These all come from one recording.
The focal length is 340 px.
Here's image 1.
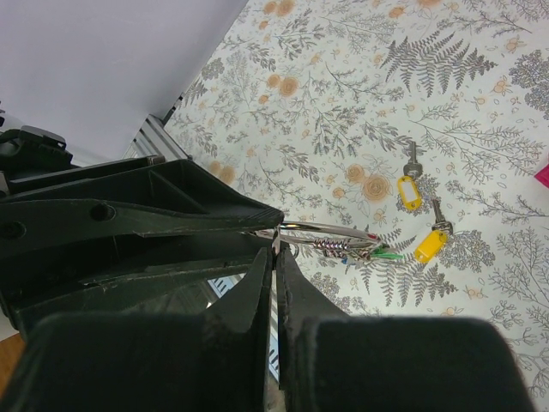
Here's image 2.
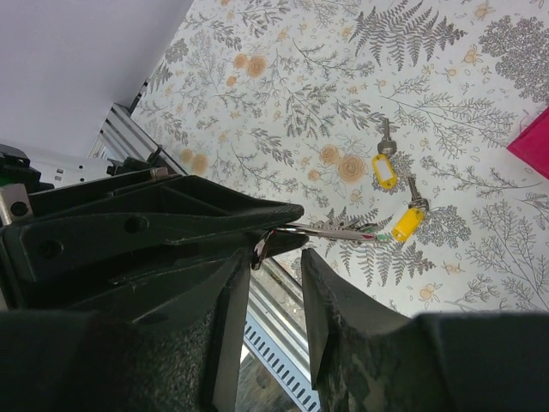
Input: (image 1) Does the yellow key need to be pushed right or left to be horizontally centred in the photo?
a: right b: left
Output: b
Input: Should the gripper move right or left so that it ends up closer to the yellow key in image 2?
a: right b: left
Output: a
